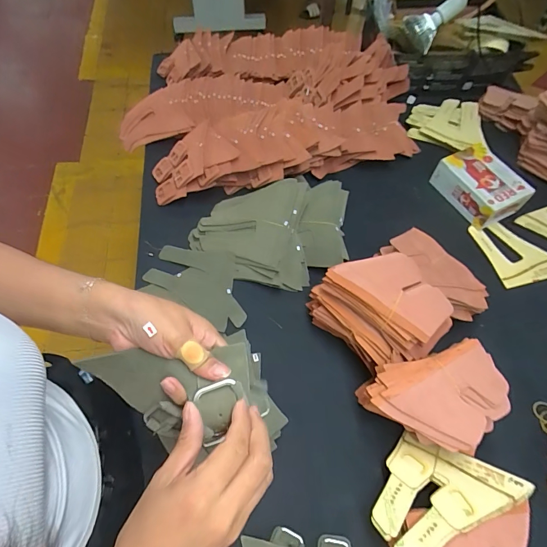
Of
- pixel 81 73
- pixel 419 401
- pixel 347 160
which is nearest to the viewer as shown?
pixel 419 401

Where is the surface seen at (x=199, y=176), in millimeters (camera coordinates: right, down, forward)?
(-151, -198, 730)

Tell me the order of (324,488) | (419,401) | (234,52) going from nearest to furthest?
(419,401)
(324,488)
(234,52)

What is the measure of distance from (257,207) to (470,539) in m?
0.592

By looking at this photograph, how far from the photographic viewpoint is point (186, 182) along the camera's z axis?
0.742 m

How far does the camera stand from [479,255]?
748mm

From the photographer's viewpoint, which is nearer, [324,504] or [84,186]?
[324,504]

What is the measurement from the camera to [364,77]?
0.857m

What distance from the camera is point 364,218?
0.799 meters

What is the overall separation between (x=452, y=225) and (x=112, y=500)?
769 millimetres

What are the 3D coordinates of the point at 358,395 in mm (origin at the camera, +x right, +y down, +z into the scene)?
(140, 201, 598)

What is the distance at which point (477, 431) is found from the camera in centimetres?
48.3

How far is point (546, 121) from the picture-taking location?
0.759 meters

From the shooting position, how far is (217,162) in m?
0.723

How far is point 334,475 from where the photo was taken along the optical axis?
0.554 meters

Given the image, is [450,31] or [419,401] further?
[450,31]

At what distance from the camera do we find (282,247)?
26.25 inches

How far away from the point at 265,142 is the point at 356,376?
0.490m

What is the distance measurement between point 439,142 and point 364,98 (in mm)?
209

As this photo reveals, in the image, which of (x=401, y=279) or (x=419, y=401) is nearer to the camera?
(x=419, y=401)

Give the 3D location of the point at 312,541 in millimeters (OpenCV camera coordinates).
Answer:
(54, 376, 505)

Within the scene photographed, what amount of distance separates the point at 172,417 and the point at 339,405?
360 millimetres

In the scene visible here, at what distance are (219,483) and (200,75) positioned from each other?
0.937 meters
